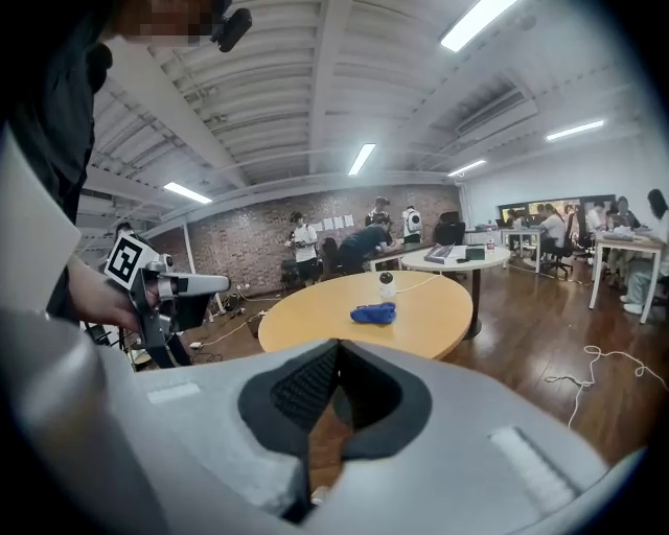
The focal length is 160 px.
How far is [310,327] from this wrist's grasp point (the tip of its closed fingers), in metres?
0.50

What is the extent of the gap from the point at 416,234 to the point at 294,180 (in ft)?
9.52

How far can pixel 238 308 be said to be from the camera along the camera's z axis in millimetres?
2859

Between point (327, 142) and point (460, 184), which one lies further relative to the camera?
point (460, 184)

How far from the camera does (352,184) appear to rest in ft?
12.30

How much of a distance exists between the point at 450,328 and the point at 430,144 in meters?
4.14

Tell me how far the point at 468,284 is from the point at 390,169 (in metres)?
3.52

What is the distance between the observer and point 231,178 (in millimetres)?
2494

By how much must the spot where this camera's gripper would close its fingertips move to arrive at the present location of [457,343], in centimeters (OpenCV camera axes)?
(31.5, 15.4, 22.1)

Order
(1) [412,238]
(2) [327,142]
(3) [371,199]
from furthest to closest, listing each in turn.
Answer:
(3) [371,199] → (1) [412,238] → (2) [327,142]

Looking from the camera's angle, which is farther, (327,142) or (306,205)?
(306,205)

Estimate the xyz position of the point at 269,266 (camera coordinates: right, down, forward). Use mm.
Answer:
(-1697, 71, 3627)

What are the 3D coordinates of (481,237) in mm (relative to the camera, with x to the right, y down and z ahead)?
(3995, -740, 3492)

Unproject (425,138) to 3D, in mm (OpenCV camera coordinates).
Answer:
(1828, -2647, 2530)

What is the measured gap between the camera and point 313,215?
3.67m

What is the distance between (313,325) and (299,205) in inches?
139.28

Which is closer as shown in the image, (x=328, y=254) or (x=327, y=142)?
(x=327, y=142)

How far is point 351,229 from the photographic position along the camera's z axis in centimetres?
386.1

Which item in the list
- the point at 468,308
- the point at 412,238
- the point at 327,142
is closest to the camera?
the point at 468,308

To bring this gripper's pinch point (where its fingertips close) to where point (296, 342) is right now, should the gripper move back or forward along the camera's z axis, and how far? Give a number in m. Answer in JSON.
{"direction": "forward", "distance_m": 0.367}

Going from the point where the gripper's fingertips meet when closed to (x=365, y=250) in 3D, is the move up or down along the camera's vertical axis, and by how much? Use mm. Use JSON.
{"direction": "up", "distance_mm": 223}

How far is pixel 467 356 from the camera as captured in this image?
92.1cm

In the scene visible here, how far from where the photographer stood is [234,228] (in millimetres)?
3354

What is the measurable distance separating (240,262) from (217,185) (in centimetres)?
194.8

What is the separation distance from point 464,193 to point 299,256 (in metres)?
5.23

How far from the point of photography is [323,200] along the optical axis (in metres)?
3.67

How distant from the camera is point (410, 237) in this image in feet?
10.75
